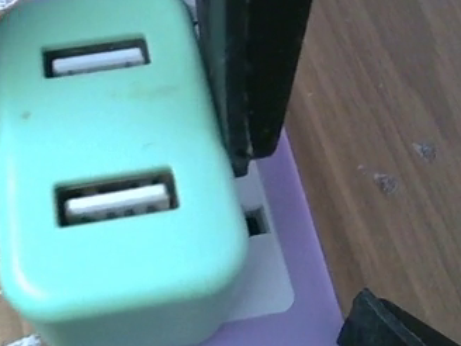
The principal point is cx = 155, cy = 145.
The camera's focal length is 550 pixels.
Where would the mint-green USB plug be in the camera's coordinate system (x right, y up, z forward)? Give x, y, z in cm.
Answer:
(-0.3, -0.8, 5.2)
